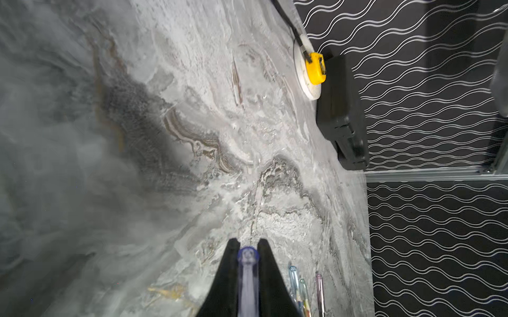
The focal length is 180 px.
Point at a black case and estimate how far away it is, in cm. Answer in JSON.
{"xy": [341, 115], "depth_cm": 34.6}
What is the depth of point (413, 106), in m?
0.535
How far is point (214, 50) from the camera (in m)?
0.174
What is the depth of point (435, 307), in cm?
55.3
